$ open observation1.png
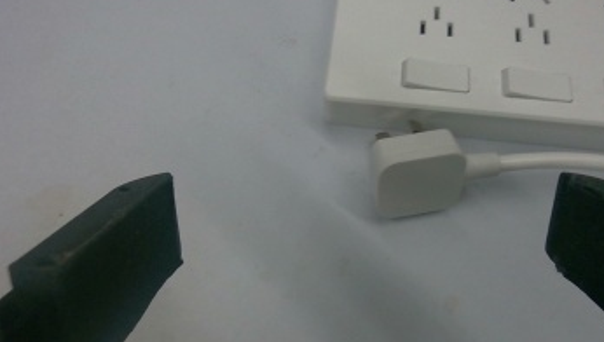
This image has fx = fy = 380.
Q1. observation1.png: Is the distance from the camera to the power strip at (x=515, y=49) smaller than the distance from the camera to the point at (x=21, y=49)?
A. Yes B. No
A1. A.

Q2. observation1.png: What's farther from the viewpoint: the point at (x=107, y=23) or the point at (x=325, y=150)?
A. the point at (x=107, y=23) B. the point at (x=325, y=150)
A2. A.

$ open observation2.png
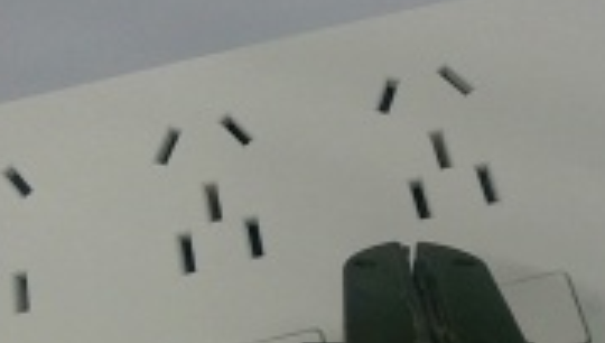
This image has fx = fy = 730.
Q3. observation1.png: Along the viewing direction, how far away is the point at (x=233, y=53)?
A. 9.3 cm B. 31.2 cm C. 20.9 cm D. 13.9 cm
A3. C.

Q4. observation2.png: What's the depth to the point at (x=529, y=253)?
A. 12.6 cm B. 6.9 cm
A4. A.

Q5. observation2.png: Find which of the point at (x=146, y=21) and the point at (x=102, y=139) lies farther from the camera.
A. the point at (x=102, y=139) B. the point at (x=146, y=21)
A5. B.

